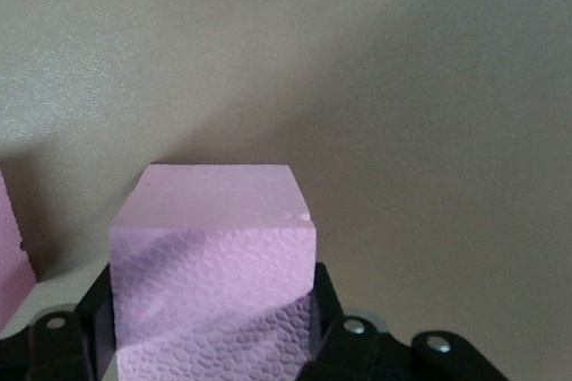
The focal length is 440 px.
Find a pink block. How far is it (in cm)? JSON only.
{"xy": [214, 242], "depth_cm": 12.7}
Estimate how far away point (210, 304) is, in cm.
13.0
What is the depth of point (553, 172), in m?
0.195
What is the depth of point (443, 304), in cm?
20.9
